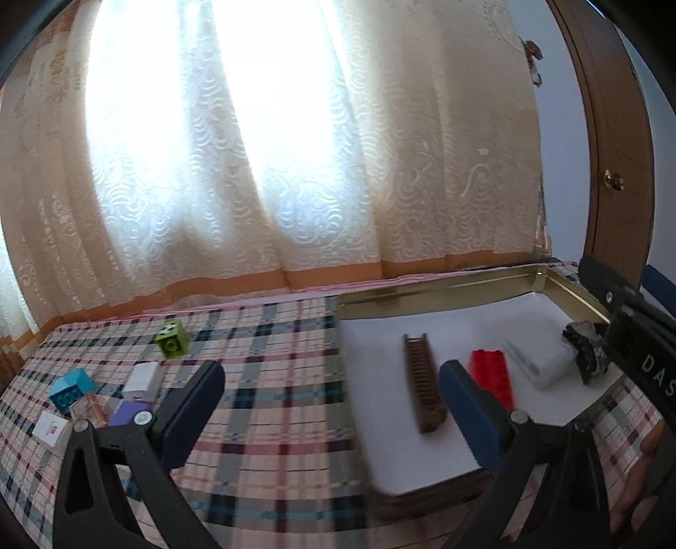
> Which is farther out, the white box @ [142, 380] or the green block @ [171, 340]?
green block
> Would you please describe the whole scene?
A table with a plaid cloth stands in front of a bright window with pale patterned curtains. Several small colourful blocks are on the left, and on the right a gold-rimmed tray with a white base holds a brown comb-like item, a red item and some crumpled pieces of material. Dark gripper parts are in the foreground, and a brown door is in the background on the right.
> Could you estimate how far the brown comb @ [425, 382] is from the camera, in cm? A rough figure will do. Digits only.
18
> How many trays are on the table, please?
One tray.
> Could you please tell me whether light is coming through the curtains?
Yes, it is.
